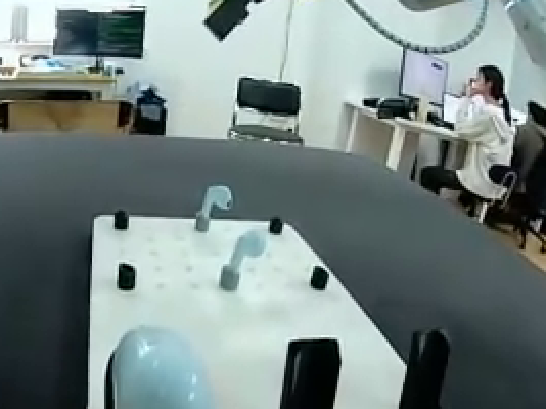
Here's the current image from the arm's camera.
the spot at pixel <455, 15>/the spot at pixel <504, 131> closer to camera: The spot at pixel <504, 131>
depth of the spot at pixel <270, 399>: 0.6 ft
distance from camera to the spot at pixel <291, 5>: 9.2 ft
